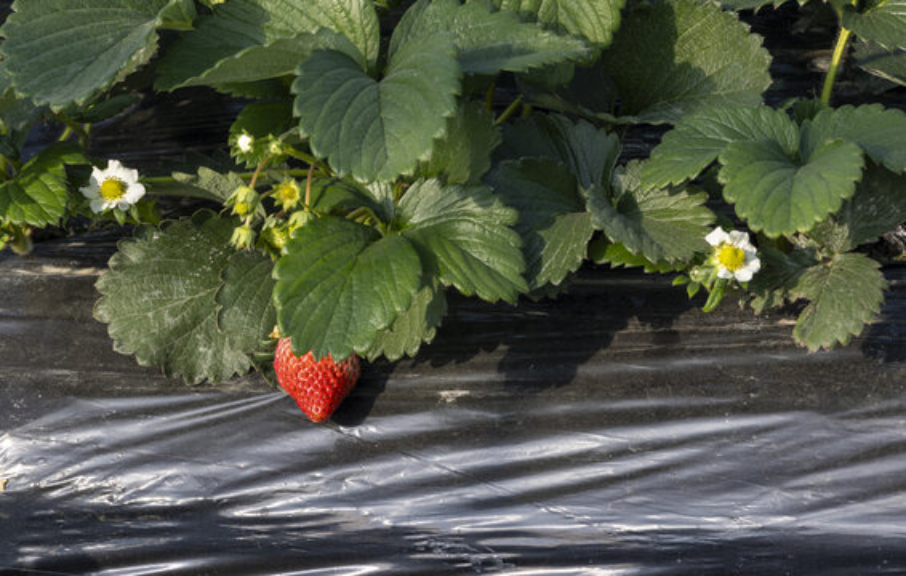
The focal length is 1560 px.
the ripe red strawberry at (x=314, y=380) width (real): 3.3cm
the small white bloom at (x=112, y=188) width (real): 2.7cm
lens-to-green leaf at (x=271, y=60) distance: 60.5cm
